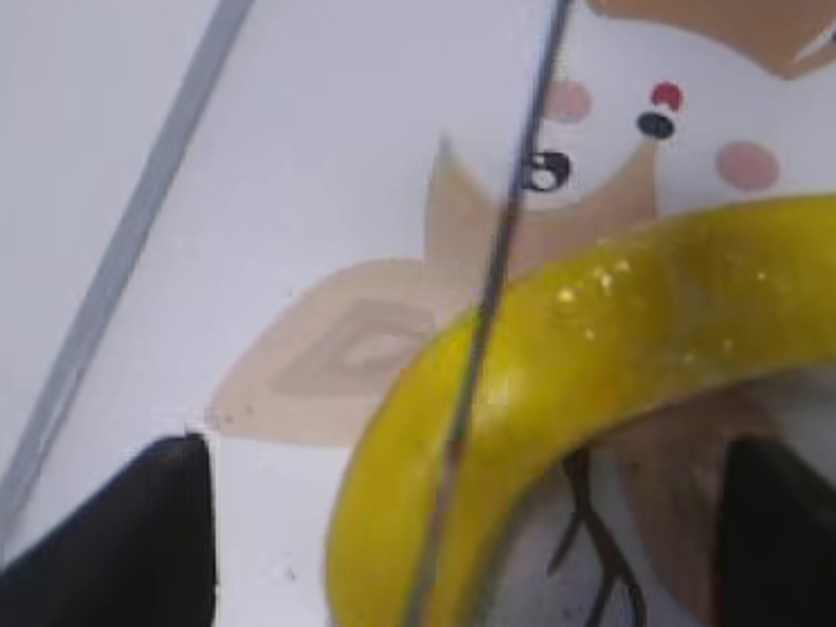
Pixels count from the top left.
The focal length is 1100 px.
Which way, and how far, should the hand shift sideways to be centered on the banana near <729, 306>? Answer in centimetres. 4.9 right
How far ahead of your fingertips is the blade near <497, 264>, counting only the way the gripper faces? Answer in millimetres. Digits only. 119
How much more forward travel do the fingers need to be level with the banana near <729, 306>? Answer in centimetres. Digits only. 8.0
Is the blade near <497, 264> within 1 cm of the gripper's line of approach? No
